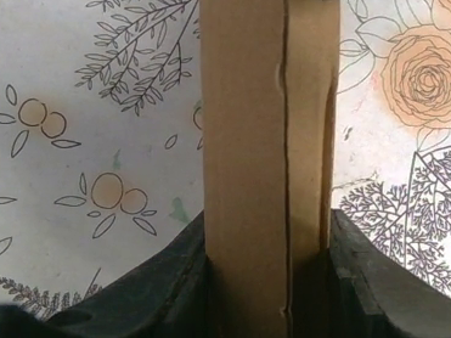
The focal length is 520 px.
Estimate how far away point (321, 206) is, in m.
0.10
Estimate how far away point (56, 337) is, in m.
0.04
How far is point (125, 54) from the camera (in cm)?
18.3
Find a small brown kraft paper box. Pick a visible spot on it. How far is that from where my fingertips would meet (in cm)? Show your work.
Where the fingertips would meet: pixel (278, 219), depth ≈ 14.9 cm
Small brown kraft paper box: pixel (270, 29), depth ≈ 8.8 cm
Ahead = object depth − fingertip depth = 8.8 − 14.9 = -6.1 cm
Right of the fingertips ≈ 0.0 cm
Down from the fingertips ≈ -4.0 cm
Total distance = √(ahead² + right² + down²) = √((-6.1)² + 0.0² + (-4.0)²) = 7.3 cm
